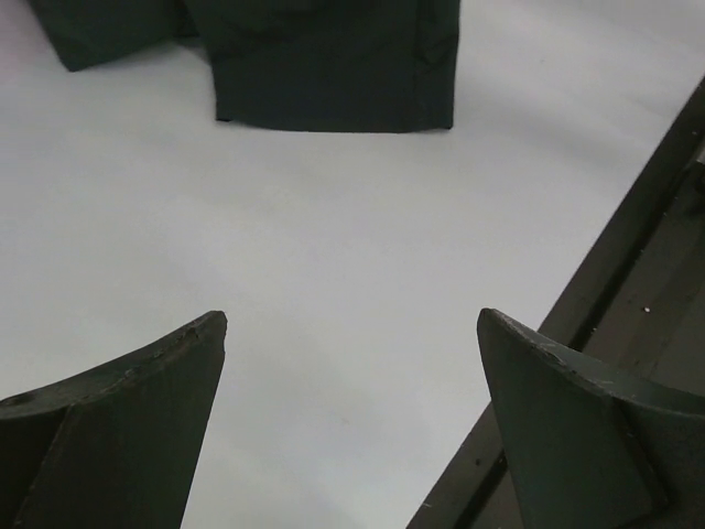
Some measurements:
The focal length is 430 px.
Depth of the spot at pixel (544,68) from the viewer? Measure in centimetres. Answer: 51.8 centimetres
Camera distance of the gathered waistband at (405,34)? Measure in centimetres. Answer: no gathered waistband in this image
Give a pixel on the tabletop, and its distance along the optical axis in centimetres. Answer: (332,220), 46.2 centimetres
